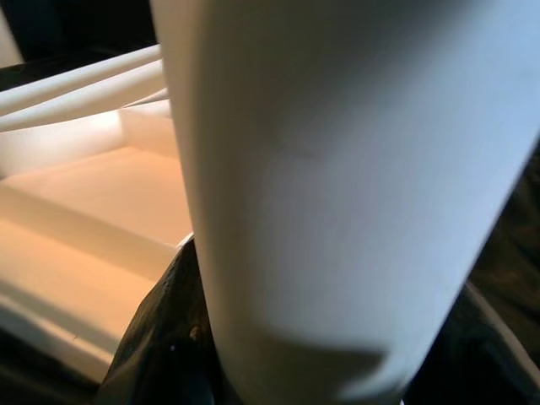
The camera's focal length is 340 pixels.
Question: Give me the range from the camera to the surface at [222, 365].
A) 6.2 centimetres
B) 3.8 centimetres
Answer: A

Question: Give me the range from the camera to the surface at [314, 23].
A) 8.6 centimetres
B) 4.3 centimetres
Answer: B

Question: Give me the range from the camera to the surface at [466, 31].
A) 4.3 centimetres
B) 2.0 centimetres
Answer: A

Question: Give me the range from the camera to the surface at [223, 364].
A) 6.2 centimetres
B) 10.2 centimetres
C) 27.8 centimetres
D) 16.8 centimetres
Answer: A

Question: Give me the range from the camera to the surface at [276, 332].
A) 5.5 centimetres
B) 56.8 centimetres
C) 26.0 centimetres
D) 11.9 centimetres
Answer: A

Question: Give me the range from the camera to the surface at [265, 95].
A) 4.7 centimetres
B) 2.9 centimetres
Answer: A

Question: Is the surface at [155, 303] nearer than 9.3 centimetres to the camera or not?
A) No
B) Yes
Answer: B

